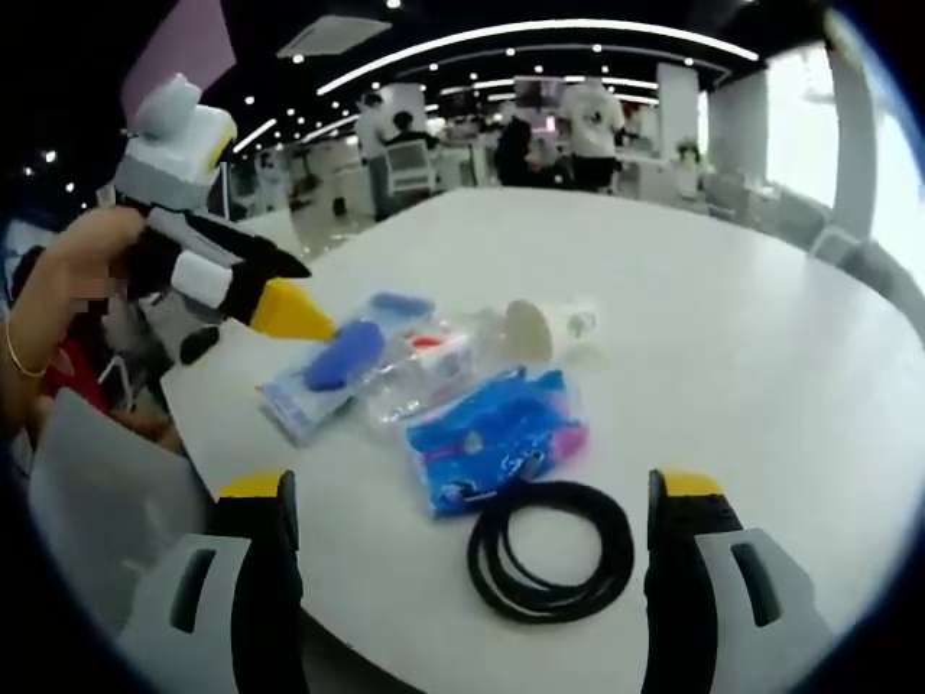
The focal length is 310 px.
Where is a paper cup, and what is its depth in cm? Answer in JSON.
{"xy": [544, 331], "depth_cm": 25.4}
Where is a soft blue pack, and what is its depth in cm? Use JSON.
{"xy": [320, 382], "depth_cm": 29.6}
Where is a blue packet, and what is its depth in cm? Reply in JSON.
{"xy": [512, 430], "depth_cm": 22.0}
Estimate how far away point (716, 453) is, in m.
0.183
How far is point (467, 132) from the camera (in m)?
2.865
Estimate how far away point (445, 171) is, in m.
3.228
